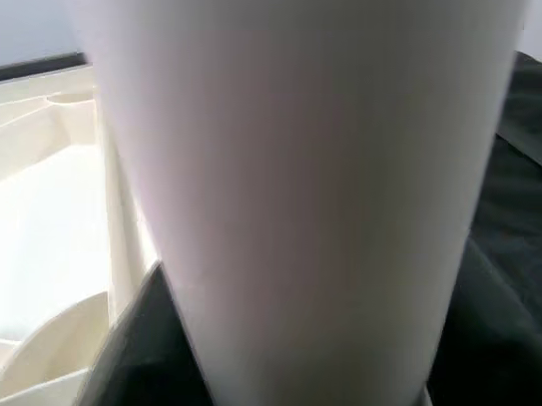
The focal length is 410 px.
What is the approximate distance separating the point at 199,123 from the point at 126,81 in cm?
1.0

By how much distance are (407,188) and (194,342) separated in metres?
0.037

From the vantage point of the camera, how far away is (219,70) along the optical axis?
43 millimetres

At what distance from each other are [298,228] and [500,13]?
1.30 inches

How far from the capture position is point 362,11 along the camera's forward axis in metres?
0.039

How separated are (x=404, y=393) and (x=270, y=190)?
0.125 feet

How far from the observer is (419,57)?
0.138 feet

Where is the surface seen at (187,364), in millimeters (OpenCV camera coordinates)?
(-12, 24, 59)

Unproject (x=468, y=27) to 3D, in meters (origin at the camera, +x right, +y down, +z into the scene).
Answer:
(0.021, -0.019, 0.042)

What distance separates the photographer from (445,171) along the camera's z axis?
0.051 meters

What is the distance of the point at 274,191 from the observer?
49 millimetres

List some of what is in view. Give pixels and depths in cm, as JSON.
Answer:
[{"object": "leg", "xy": [297, 165], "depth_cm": 4.7}]

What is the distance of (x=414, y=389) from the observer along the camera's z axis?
0.062m

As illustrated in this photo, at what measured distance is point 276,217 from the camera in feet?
0.165

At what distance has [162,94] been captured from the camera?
4.6 centimetres
